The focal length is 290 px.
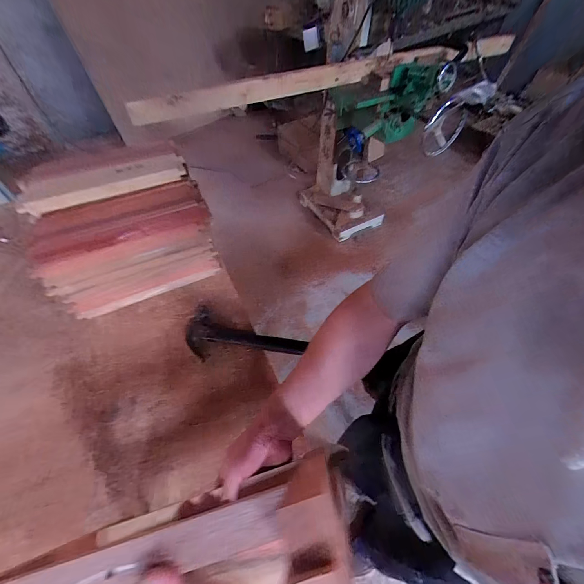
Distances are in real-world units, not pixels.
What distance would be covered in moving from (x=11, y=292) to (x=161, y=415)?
555 millimetres

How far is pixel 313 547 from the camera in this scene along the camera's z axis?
6.12 inches

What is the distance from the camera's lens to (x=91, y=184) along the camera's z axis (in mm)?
650

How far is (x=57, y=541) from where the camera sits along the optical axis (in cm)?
46.1

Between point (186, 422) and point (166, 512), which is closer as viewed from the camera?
point (166, 512)

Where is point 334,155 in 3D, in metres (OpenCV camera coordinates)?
(0.257, -0.822, 1.722)

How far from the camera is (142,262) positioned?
0.67 m

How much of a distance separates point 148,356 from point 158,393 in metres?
0.09

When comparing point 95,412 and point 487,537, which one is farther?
point 95,412

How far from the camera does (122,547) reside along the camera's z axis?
0.21 metres

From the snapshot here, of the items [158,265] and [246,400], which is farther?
[158,265]

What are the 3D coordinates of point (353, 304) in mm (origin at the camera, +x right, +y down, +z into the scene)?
(87, 18, 402)

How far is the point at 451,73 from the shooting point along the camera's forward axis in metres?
1.04

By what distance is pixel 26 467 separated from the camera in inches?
20.19

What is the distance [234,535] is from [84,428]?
50.2cm

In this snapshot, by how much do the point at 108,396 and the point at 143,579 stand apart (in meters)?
0.47

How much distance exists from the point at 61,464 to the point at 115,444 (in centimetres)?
8.8

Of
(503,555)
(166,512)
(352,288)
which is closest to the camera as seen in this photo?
(503,555)

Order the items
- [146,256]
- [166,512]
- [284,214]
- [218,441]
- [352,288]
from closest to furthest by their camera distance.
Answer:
[166,512], [218,441], [146,256], [352,288], [284,214]

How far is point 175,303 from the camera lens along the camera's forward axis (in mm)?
728

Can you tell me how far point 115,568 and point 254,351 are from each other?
441mm

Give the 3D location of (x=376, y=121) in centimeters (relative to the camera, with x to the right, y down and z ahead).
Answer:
(37.1, -74.5, 124.8)

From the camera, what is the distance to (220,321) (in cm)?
70.5
